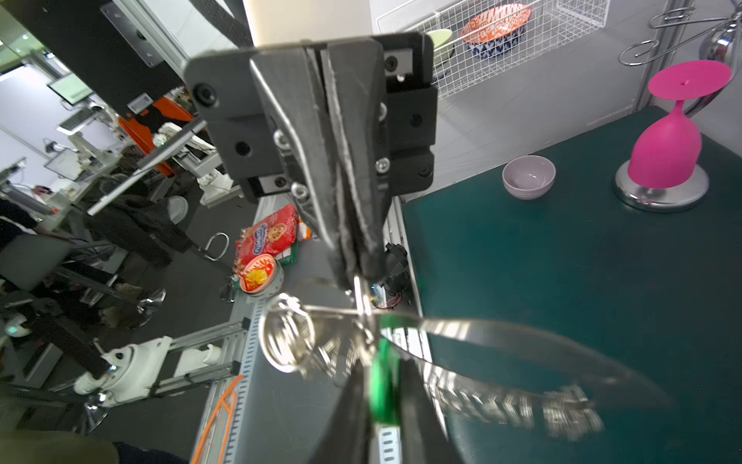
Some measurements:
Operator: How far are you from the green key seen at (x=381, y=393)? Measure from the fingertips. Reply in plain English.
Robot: The green key seen at (x=381, y=393) sits 1.6 cm from the gripper's fingertips.
